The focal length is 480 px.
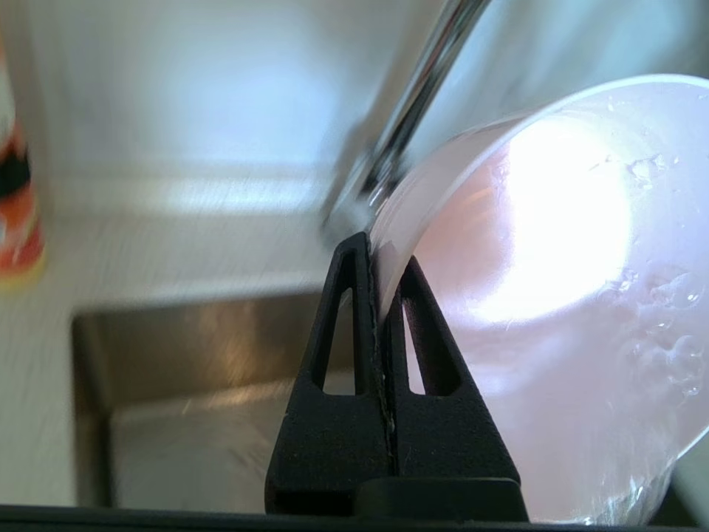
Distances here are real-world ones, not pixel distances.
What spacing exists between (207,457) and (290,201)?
28.3cm

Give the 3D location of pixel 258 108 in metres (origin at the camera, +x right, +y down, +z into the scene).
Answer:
(-0.082, -0.135, 0.406)

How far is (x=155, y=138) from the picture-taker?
393 mm

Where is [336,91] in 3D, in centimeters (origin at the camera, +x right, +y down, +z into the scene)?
(-1.6, -15.2, 42.1)

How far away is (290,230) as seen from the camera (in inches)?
18.33

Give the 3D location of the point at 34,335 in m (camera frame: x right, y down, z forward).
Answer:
(-0.227, 0.049, 0.323)

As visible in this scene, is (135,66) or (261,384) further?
(261,384)

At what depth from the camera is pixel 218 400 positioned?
1.702 feet

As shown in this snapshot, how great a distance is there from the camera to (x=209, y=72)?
1.208ft

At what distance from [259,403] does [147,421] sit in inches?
4.80

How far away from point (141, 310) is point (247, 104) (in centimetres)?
19.2

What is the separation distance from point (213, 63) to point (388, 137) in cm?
15.2

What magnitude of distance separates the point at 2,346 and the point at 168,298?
4.66 inches

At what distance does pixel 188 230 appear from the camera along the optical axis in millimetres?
422

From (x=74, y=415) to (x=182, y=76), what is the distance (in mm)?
260

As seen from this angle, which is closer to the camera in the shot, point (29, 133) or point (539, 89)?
point (29, 133)

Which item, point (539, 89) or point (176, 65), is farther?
point (539, 89)

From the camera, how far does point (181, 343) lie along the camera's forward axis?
435 millimetres

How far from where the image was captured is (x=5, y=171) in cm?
28.4

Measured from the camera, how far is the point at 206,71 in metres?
0.366

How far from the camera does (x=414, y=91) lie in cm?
37.6
